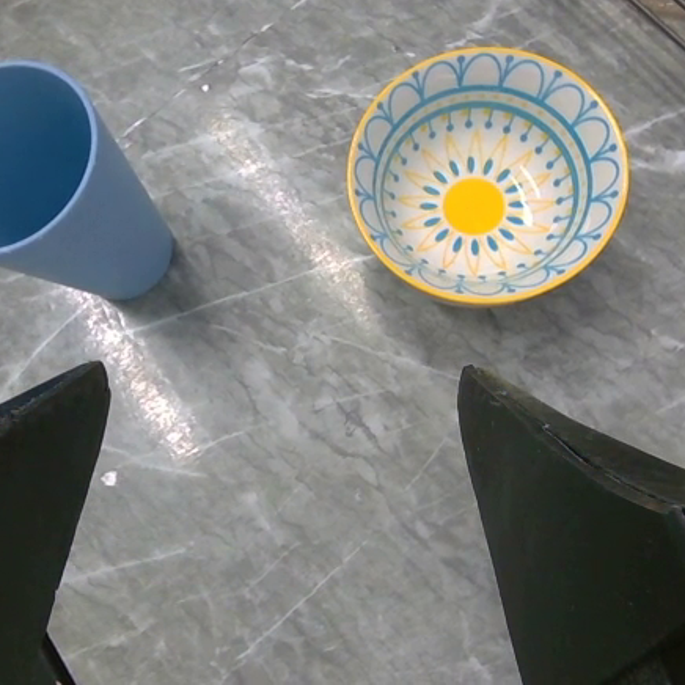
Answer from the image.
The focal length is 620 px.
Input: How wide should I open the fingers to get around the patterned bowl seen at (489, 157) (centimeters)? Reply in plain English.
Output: Edge to edge, the patterned bowl seen at (489, 157) spans 12.1 centimeters.
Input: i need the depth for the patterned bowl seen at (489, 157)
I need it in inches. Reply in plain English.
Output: From the viewpoint of this photo, the patterned bowl seen at (489, 157) is 12.6 inches away.
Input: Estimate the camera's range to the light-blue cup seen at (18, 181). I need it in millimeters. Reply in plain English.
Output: The camera sees the light-blue cup seen at (18, 181) at a depth of 314 millimeters.
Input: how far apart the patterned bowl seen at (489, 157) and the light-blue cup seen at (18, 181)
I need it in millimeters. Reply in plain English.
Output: The estimated distance from the light-blue cup seen at (18, 181) to the patterned bowl seen at (489, 157) is 243 millimeters.
